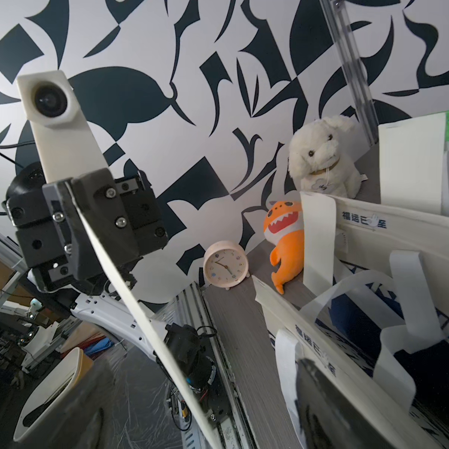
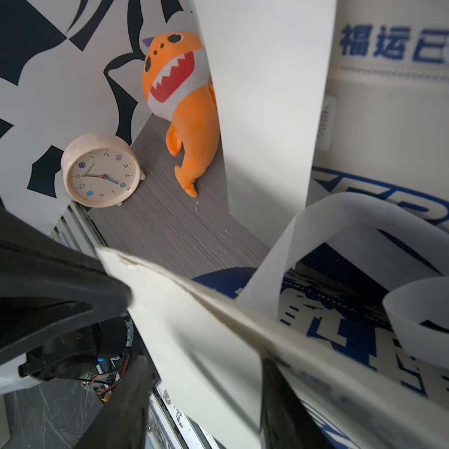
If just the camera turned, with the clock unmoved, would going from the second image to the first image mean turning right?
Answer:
No
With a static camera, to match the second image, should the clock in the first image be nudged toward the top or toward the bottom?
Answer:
Toward the top
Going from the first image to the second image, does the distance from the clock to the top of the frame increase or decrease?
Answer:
Decrease
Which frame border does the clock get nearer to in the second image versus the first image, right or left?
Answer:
Left
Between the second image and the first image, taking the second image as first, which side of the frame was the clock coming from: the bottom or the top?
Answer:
The top
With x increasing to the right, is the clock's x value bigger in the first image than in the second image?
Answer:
Yes
